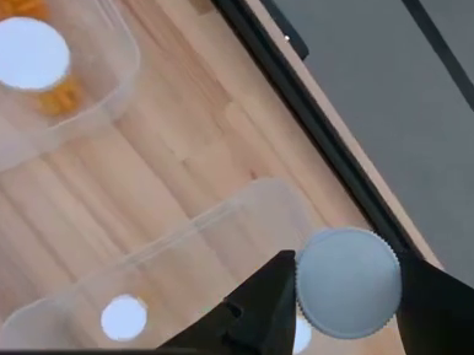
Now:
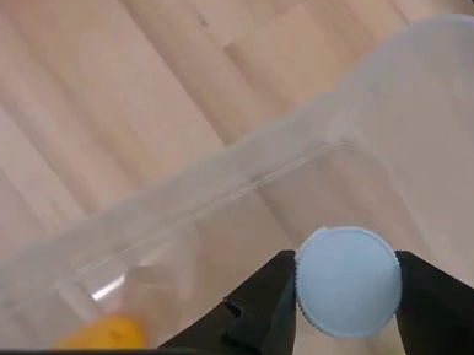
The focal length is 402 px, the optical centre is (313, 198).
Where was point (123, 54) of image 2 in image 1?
[131, 168]
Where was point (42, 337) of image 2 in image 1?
[96, 306]
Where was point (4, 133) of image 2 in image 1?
[73, 209]
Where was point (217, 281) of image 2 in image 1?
[181, 275]
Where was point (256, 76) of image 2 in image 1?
[197, 176]
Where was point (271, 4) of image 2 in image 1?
[203, 140]
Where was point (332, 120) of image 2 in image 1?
[235, 195]
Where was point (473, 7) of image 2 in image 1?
[304, 136]
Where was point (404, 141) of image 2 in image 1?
[271, 203]
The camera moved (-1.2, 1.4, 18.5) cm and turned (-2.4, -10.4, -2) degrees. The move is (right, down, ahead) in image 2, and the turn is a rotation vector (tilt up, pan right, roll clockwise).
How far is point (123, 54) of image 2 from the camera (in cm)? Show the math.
In image 1: (131, 168)
Lens distortion: small
Without the rotation = (131, 168) rotated by (2.4, 10.4, 2) degrees = (214, 149)
Disparity in y = 149 − 54 = 95 px
Pixels from centre = 149 − 198 = -49 px
Depth = (focal length × move down − pixels from centre × move ahead) ÷ disparity = (402 × 1.4 − (-49) × 18.5) ÷ 95 = (562.8 − (-906.5)) ÷ 95 = 1469.3 ÷ 95 = 15.5 cm
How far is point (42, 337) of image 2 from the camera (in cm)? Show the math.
In image 1: (96, 306)
Lens distortion: small
Without the rotation = (96, 306) rotated by (2.4, 10.4, 2) degrees = (181, 275)
Disparity in x = 181 − 42 = 139 px
Pixels from centre = 181 − 313 = -132 px
Depth = (focal length × move right − pixels from centre × move ahead) ÷ disparity = (402 × (-1.2) − (-132) × 18.5) ÷ 139 = (-482.4 − (-2442)) ÷ 139 = 1959.6 ÷ 139 = 14.1 cm
